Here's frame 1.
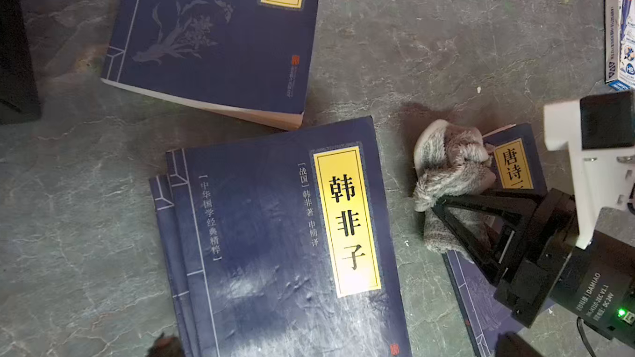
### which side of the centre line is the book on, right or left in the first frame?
Left

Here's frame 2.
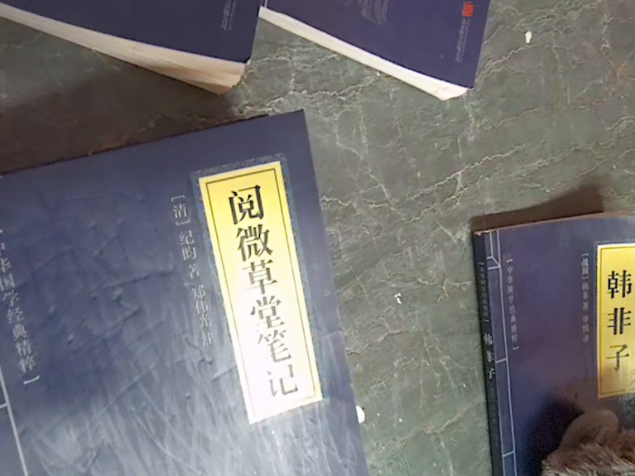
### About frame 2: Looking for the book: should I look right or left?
Left

